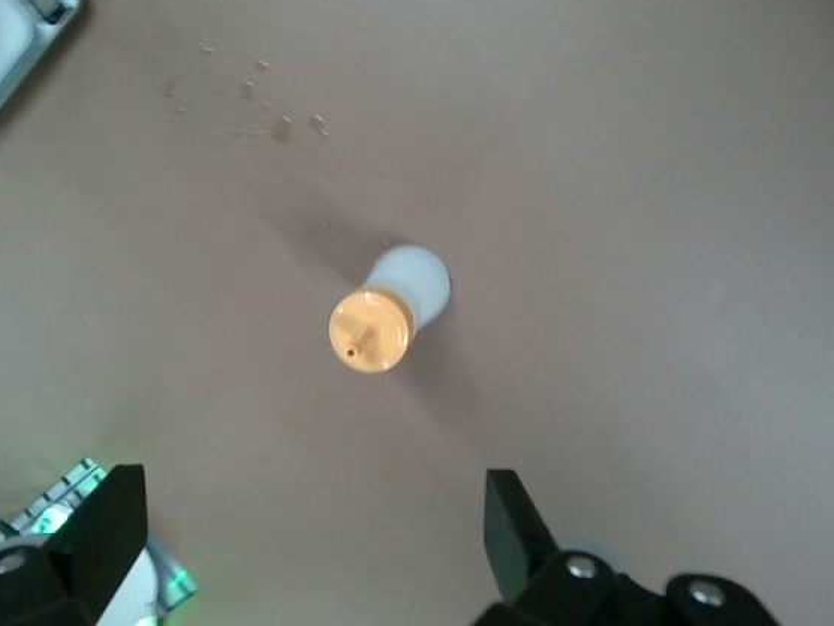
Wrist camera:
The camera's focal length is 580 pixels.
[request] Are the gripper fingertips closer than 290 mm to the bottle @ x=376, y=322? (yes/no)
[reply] Yes.
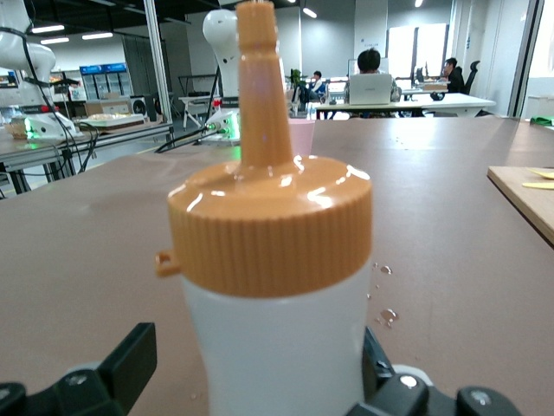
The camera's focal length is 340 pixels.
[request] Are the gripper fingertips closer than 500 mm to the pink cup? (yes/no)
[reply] Yes.
